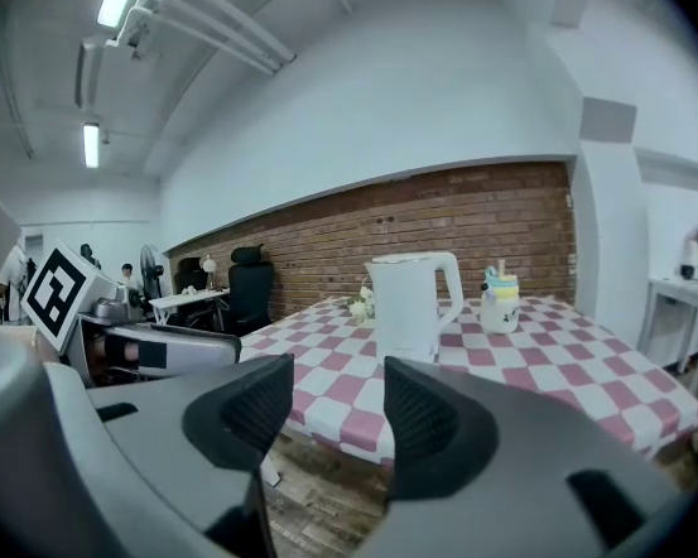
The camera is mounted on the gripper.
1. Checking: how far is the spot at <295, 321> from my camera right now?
781 millimeters
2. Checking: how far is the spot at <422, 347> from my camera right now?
402 millimeters
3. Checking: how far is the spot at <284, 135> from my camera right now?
1148 millimeters
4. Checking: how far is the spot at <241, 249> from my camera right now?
1441 millimeters
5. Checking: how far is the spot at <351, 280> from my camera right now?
1265 millimeters
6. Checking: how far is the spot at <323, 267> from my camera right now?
1343 millimeters
